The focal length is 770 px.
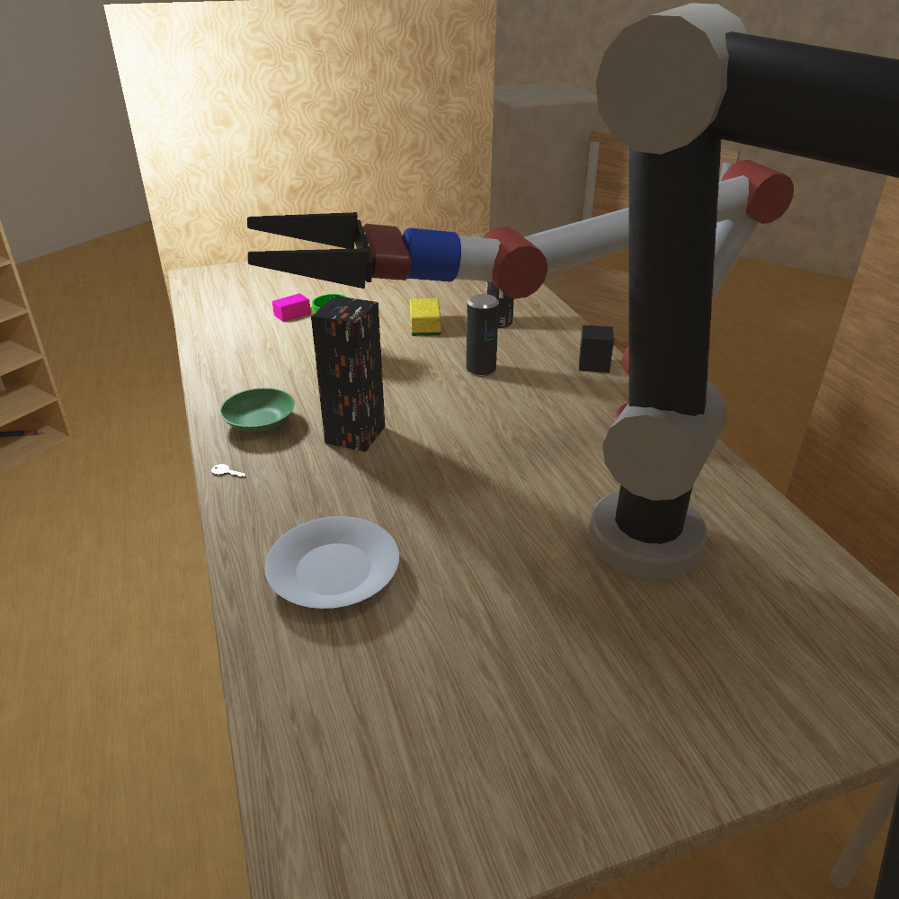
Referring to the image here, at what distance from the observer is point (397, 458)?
1142mm

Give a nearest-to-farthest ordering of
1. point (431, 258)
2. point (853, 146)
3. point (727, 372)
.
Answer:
point (853, 146)
point (431, 258)
point (727, 372)

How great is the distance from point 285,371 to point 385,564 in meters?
0.54

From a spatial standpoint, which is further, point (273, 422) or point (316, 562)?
point (273, 422)

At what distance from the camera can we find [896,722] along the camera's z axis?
77.2 centimetres

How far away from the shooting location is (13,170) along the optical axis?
3.46 meters

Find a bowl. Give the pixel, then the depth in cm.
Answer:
(257,409), 124.7 cm

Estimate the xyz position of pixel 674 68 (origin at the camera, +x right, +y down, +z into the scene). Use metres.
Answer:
(0.189, -0.319, 0.647)

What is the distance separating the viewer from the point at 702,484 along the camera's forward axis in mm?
1093

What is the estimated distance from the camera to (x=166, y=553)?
1983 millimetres

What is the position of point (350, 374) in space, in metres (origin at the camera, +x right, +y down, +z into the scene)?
(-0.140, -0.106, 1.086)

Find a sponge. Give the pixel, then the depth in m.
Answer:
(424, 316), 1.452 m

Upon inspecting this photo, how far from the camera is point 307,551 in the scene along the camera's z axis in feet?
3.18

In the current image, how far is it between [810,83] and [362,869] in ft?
2.45

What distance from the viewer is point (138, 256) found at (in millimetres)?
3684

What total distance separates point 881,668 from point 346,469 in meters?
0.71

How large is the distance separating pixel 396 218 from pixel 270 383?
28.04 inches

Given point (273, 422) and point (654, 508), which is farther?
point (273, 422)

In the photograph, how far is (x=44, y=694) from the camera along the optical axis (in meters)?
1.62
